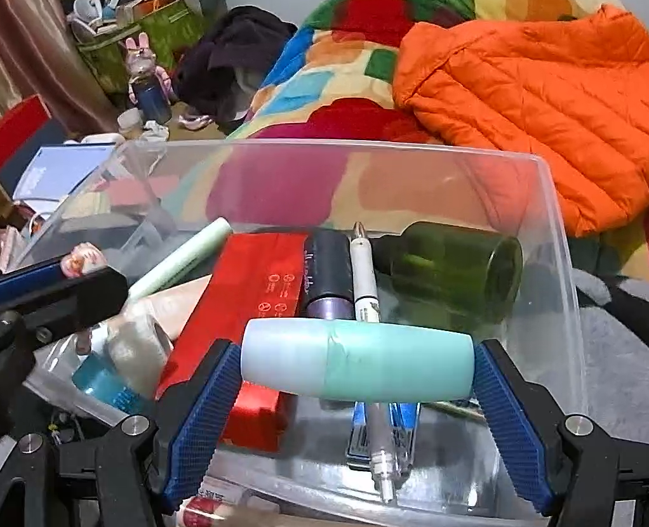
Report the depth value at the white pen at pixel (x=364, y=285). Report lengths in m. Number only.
0.189

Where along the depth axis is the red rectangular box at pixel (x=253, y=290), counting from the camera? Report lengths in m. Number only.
0.205

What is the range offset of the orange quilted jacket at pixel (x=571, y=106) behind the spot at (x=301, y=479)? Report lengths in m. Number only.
0.185

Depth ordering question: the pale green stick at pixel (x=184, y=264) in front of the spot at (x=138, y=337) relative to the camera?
no

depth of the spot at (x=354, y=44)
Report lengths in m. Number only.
0.628

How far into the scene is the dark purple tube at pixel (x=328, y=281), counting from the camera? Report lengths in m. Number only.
0.191

